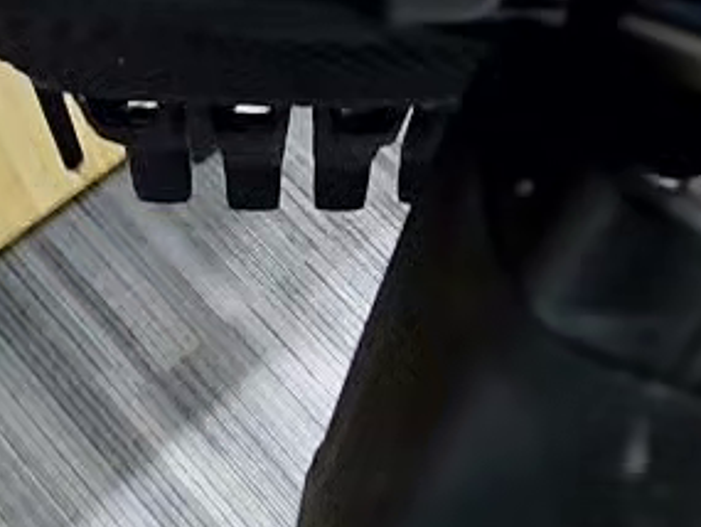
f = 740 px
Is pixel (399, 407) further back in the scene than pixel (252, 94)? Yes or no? no
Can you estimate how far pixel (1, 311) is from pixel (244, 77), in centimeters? 65.2 centimeters
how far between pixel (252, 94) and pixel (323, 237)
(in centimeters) 64.5 centimeters
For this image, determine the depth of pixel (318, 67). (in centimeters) 7.5 centimeters
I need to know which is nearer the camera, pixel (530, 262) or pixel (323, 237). pixel (530, 262)
